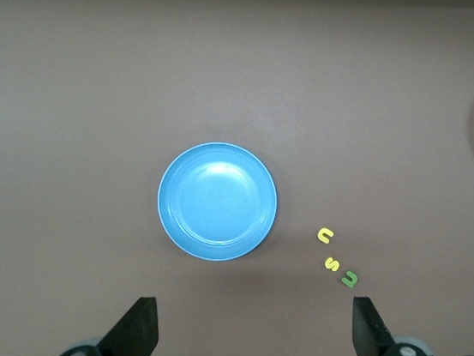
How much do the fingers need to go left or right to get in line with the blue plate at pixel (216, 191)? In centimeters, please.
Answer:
Best guess: 9.5 cm left.
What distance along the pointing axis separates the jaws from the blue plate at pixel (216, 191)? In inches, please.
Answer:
Approx. 16.1 in.
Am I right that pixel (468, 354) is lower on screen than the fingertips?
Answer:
Yes.
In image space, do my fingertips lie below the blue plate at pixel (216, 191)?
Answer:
Yes.
